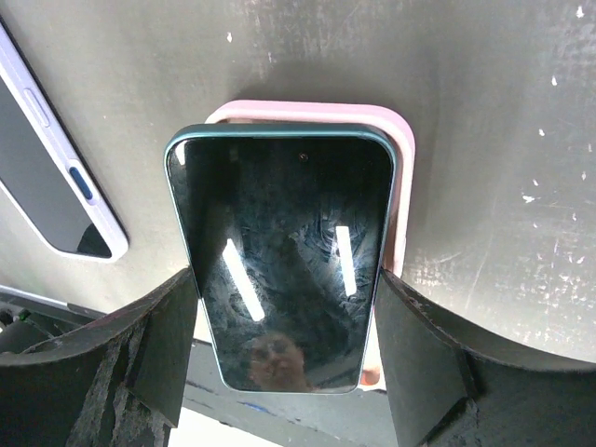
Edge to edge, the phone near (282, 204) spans 7.0 cm.
